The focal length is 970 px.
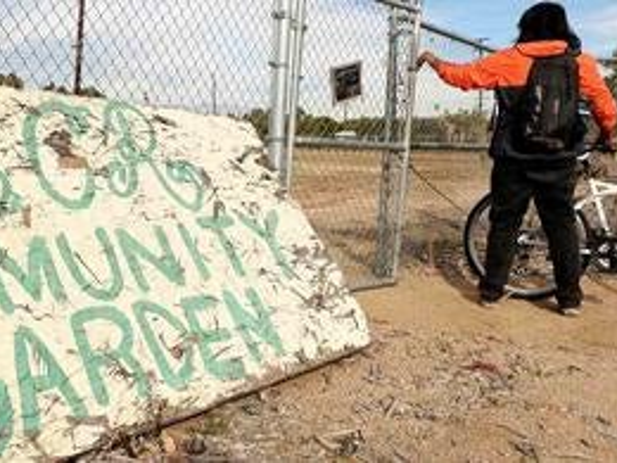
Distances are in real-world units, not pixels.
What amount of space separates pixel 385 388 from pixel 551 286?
2.38 m

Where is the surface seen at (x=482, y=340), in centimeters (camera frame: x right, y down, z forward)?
(81, 52, 479)

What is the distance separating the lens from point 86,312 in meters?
2.98

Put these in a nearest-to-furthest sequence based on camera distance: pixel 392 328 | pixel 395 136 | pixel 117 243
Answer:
pixel 117 243 < pixel 392 328 < pixel 395 136

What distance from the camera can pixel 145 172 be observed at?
362cm

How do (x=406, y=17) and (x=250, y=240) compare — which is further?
(x=406, y=17)

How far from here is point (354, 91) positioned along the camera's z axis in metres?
5.09

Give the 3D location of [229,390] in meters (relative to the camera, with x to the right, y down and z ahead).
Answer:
(-0.27, 0.54, 3.30)

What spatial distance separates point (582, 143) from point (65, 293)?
3.35 meters

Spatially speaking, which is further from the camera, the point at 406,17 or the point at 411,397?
the point at 406,17

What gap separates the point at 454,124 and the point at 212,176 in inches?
127

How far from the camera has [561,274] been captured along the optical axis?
5418 mm

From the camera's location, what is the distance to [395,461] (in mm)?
3028

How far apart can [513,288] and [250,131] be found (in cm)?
217

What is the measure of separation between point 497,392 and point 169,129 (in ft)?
5.34

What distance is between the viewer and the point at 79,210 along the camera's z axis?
126 inches

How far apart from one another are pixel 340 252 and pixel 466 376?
3.06 m

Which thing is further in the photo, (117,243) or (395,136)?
(395,136)

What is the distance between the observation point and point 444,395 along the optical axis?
12.4 feet

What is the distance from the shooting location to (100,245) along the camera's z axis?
3.20 metres

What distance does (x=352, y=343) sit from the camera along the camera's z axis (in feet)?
13.4

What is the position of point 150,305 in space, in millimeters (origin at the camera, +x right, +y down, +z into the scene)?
(-529, 248, 3242)

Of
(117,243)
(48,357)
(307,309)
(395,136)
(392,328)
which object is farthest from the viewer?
(395,136)
